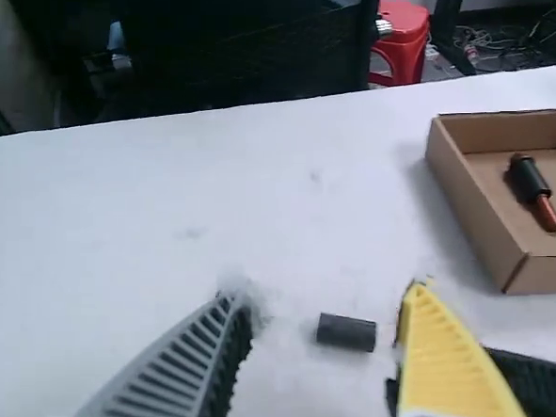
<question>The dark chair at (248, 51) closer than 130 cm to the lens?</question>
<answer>yep</answer>
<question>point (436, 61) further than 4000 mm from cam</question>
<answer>nope</answer>
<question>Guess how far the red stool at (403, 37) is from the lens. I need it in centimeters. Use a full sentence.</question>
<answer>The camera is separated from the red stool at (403, 37) by 137.8 cm.</answer>
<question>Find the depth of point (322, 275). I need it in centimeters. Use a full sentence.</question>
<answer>Relative to the camera, point (322, 275) sits at a depth of 29.3 cm.</answer>
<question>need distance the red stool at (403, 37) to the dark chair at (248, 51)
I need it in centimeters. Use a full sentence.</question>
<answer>The straight-line distance between the red stool at (403, 37) and the dark chair at (248, 51) is 81.8 cm.</answer>
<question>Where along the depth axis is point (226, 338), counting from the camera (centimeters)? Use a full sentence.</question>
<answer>Seen from the camera, point (226, 338) lies at a depth of 10.4 cm.</answer>
